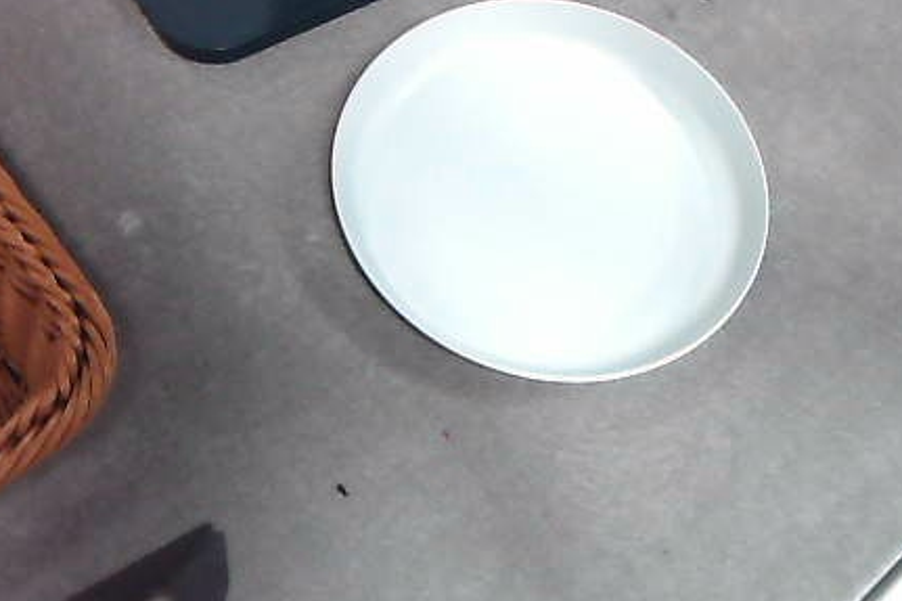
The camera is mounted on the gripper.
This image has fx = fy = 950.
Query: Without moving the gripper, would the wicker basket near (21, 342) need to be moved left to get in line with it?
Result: nope
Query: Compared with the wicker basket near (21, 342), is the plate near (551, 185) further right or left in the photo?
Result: right
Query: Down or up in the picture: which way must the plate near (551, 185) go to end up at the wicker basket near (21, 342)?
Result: down
